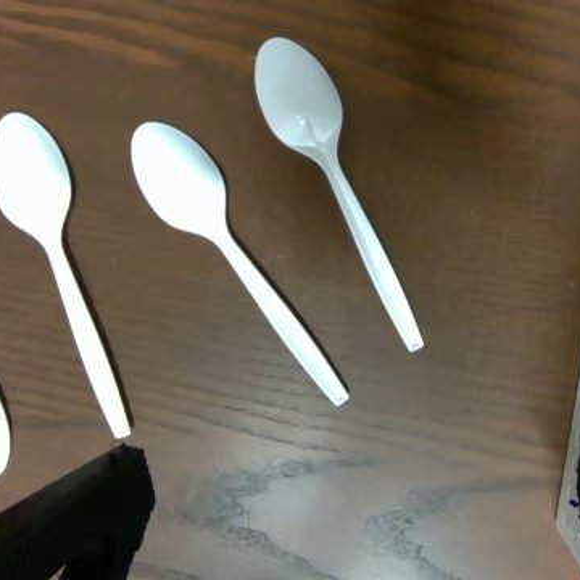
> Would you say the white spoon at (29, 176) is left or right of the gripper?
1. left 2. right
1. left
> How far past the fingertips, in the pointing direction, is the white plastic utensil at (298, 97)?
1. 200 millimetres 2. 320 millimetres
1. 200 millimetres
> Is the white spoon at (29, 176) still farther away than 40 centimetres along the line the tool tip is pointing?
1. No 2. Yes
1. No
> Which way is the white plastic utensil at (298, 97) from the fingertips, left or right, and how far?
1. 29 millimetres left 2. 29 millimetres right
1. 29 millimetres left
